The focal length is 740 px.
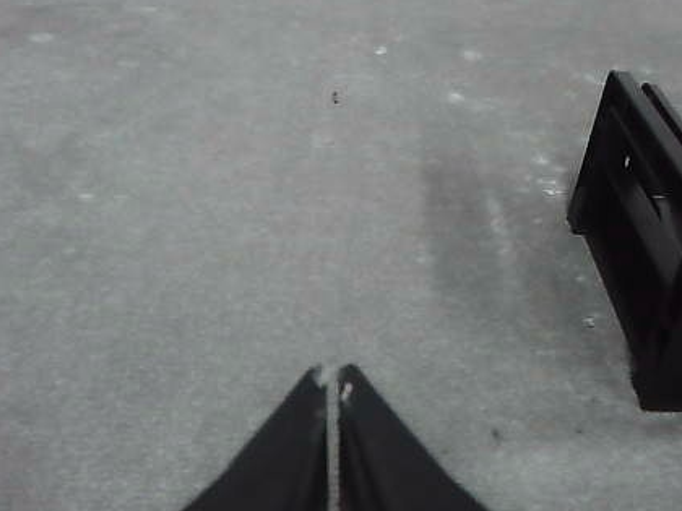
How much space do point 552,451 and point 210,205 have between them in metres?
0.192

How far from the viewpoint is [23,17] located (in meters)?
0.536

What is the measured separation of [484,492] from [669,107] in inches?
6.46

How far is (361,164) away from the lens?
391mm

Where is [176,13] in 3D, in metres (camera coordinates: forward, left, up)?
(0.555, 0.126, 0.186)

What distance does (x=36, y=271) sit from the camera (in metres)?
0.311

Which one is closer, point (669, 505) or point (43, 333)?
point (669, 505)

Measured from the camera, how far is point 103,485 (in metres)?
0.233

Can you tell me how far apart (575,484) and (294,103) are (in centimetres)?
28.3

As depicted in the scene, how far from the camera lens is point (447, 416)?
0.853 ft

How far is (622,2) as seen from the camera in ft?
2.028

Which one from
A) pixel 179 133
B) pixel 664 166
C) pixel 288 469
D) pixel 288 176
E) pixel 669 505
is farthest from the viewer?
pixel 179 133

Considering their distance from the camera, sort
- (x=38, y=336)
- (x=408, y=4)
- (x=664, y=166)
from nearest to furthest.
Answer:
(x=664, y=166), (x=38, y=336), (x=408, y=4)

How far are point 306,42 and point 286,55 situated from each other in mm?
28

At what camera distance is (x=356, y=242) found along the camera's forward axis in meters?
0.337

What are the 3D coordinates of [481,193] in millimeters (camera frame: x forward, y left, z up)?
(374, -71, 31)

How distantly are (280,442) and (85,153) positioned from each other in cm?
32.8

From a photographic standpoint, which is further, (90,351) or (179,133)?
(179,133)

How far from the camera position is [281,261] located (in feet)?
1.062

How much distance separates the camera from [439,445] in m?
0.250

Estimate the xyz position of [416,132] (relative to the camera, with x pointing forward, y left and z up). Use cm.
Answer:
(42.4, -4.4, 7.2)

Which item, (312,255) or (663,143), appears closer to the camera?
(663,143)

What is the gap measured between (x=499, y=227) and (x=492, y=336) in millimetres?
76
